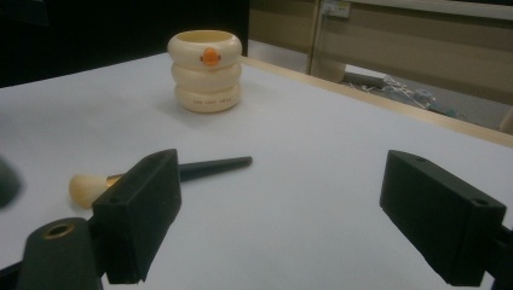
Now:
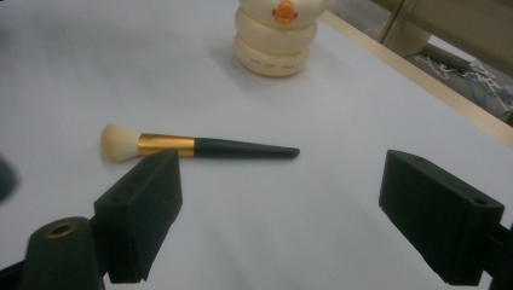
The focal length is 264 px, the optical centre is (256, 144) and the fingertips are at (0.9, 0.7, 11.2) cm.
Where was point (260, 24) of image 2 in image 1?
[193, 71]
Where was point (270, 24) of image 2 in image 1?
[201, 69]
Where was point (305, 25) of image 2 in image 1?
[230, 64]
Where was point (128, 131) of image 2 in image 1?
[95, 176]
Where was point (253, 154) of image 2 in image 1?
[213, 169]
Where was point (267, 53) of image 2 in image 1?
[206, 93]
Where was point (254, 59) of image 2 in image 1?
[196, 100]
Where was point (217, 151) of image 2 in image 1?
[180, 174]
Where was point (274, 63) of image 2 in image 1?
[213, 99]
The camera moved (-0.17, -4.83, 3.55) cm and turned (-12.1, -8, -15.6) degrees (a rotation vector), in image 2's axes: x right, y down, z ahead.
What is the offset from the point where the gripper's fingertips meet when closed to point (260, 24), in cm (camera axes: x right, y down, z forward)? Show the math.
Same point in image 1: (193, 71)
Lens distortion: small
Without the rotation = (193, 71) rotated by (12.1, 8, 15.6) degrees = (258, -2)
Shift in y = -2 − 24 = -26 px
Pixels from centre = -2 − 144 = -146 px
Depth = (focal length × move down − pixels from centre × move ahead) ÷ shift = (264 × (-4.83) − (-146) × 3.55) ÷ (-26) = (-1275.12 − (-518.3)) ÷ (-26) = -756.82 ÷ (-26) = 29.1 cm
Right of the camera = (x − centre x) × depth ÷ focal length = (260 − 256) × 29.1 ÷ 264 = 0.4 cm
Down from the camera = (y − centre y) × depth ÷ focal length = (24 − 144) × 29.1 ÷ 264 = -13.2 cm
From the fingertips = (right, down, depth) − fingertips = (0.4, -13.2, 29.1) − (0.9, 0.7, 11.2) = (-0.5, -13.9, 17.9) cm
If I closed now, would that point be between the fingertips? no
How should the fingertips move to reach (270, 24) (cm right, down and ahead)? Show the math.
Same point in image 1: (201, 69)
Lens distortion: small
Without the rotation = (201, 69) rotated by (12.1, 8, 15.6) degrees = (267, -2)
Shift in y = -2 − 24 = -26 px
Pixels from centre = -2 − 144 = -146 px
Depth = (focal length × move down − pixels from centre × move ahead) ÷ shift = (264 × (-4.83) − (-146) × 3.55) ÷ (-26) = (-1275.12 − (-518.3)) ÷ (-26) = -756.82 ÷ (-26) = 29.1 cm
Right of the camera = (x − centre x) × depth ÷ focal length = (270 − 256) × 29.1 ÷ 264 = 1.5 cm
Down from the camera = (y − centre y) × depth ÷ focal length = (24 − 144) × 29.1 ÷ 264 = -13.2 cm
From the fingertips = (right, down, depth) − fingertips = (1.5, -13.2, 29.1) − (0.9, 0.7, 11.2) = (0.6, -13.9, 17.9) cm
If I closed now, would that point be between the fingertips? no
